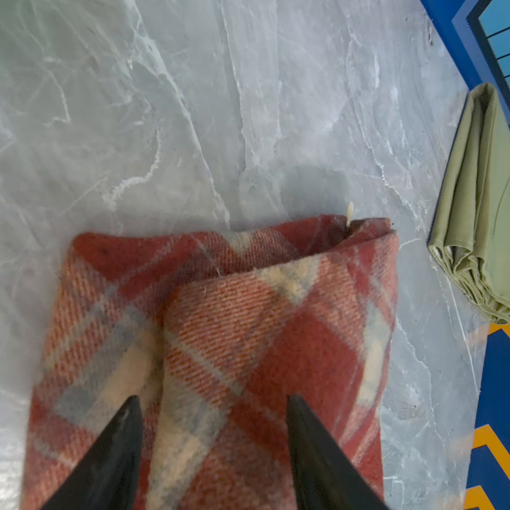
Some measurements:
lateral correction for the olive-green skirt seen at [487, 211]: 0.283 m right
the olive-green skirt seen at [487, 211] depth along approach from fingertips: 0.212 m
